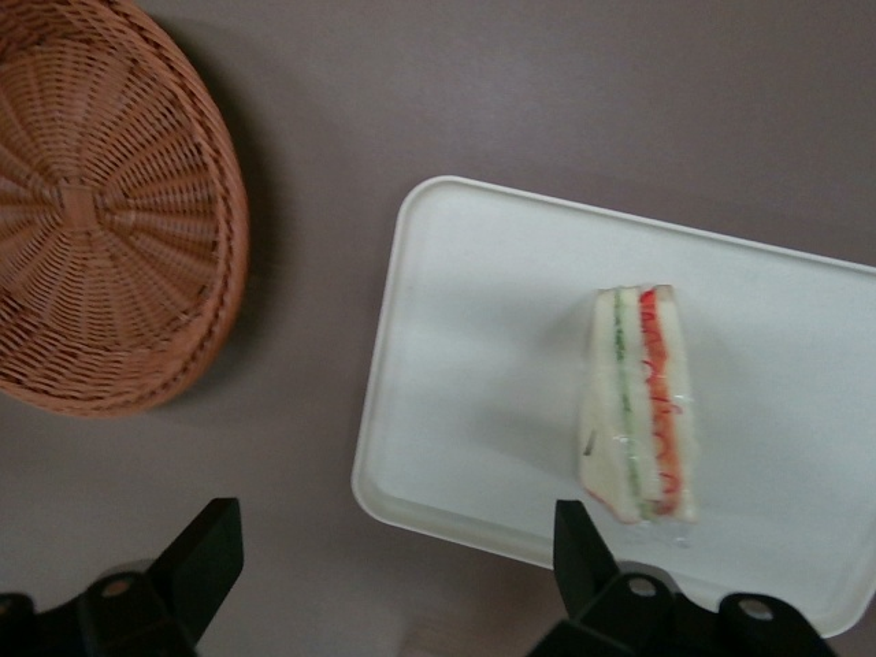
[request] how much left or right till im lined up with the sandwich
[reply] 13.2 cm to the right
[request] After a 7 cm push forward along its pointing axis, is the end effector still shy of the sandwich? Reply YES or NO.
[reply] YES
